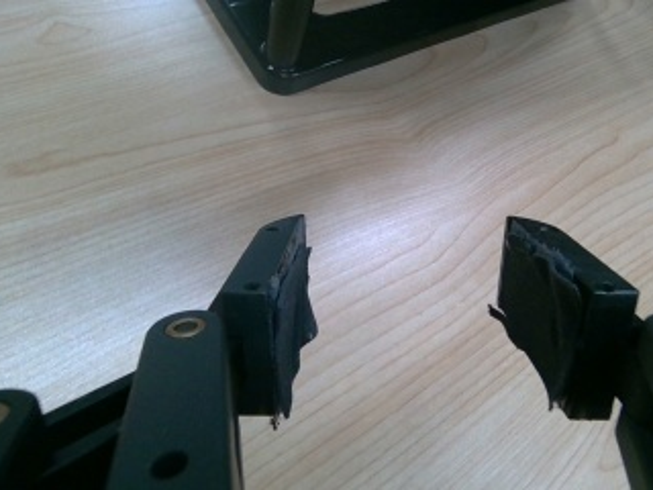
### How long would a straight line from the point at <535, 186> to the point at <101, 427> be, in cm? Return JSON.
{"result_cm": 23.1}

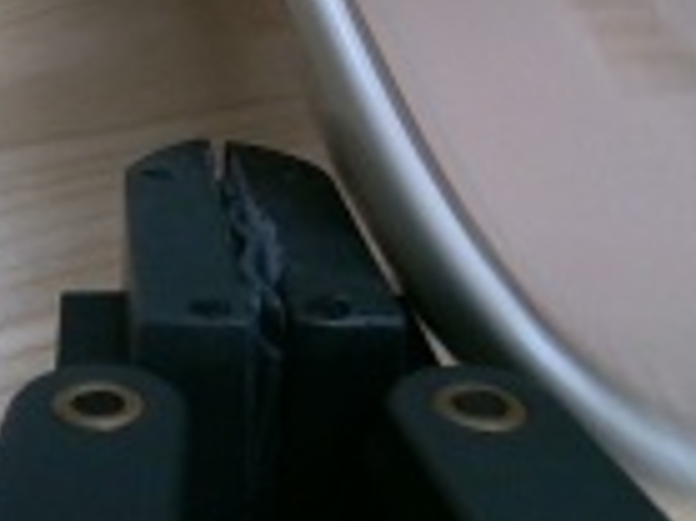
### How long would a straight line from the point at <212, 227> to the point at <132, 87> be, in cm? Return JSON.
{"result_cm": 5.3}

